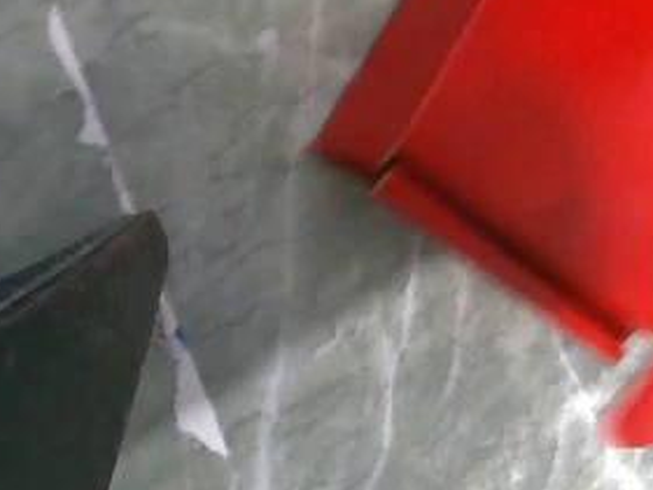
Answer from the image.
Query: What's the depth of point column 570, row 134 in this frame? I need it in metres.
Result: It's about 0.166 m away.
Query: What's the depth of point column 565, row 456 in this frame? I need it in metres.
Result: It's about 0.233 m away.
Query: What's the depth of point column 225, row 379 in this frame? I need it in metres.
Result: It's about 0.176 m away.
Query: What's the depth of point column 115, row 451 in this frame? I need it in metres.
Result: It's about 0.139 m away.
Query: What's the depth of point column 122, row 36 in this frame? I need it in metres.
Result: It's about 0.149 m away.
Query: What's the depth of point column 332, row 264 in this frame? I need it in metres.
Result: It's about 0.181 m away.
